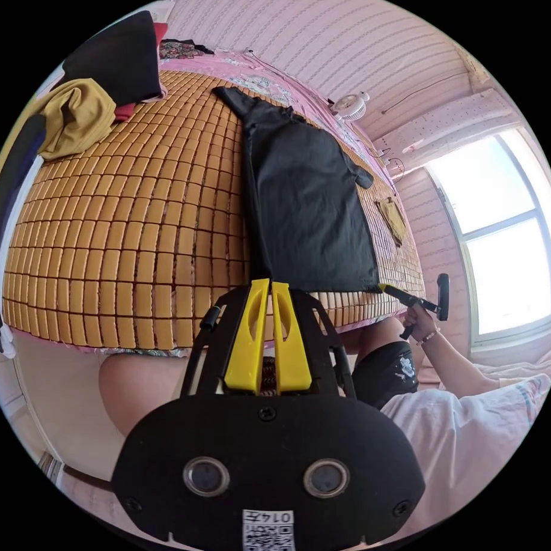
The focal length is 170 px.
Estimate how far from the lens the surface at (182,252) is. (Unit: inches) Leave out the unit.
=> 7.3
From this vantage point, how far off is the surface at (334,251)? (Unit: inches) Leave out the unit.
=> 13.7
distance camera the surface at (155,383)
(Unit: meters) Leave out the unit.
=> 0.154
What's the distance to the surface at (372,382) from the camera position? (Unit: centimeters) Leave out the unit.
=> 32.4
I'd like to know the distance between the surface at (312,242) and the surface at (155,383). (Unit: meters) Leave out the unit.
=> 0.337
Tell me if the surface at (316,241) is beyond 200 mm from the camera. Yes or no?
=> Yes
